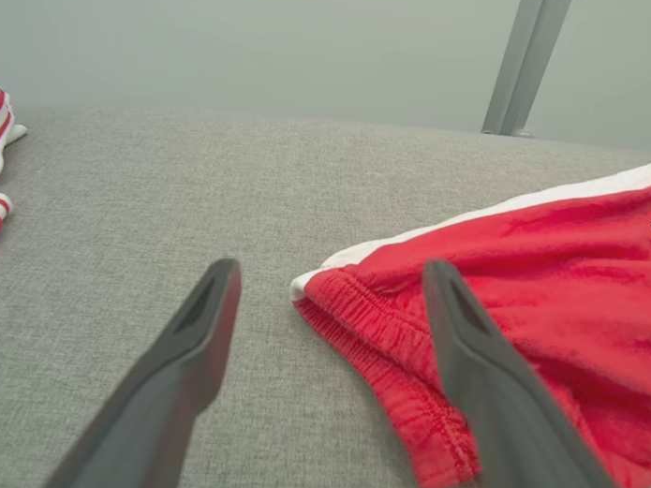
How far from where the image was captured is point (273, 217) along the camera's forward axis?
10.27 inches

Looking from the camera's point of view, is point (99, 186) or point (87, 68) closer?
point (99, 186)

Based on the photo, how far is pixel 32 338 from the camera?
18.6 centimetres

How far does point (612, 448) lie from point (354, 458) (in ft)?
0.28

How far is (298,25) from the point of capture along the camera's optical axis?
0.64 m

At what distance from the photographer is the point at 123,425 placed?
6.4cm

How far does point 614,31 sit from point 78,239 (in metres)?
0.74

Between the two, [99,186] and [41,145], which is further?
[41,145]

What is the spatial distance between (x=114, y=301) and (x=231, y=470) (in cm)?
9.7

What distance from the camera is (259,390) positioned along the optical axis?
176 mm

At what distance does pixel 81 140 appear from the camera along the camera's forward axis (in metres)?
0.33

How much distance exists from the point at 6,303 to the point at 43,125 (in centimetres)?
20.6

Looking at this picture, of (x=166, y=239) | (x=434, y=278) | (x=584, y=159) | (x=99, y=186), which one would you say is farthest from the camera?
(x=584, y=159)

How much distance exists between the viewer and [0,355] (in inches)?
7.06

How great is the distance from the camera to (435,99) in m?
0.70

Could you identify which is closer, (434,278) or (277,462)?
(434,278)

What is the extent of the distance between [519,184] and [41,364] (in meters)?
0.30

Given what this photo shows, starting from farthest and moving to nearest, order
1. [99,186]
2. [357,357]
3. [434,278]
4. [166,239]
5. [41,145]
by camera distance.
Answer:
[41,145]
[99,186]
[166,239]
[357,357]
[434,278]

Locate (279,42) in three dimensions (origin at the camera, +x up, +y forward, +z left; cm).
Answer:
(28.8, 65.3, 6.6)

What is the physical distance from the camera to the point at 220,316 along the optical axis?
8.7 centimetres

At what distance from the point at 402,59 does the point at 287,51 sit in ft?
0.55

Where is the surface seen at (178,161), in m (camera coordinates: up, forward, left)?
(0.056, 0.307, 0.099)

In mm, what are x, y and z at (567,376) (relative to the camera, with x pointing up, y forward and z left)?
(-44, 150, -80)
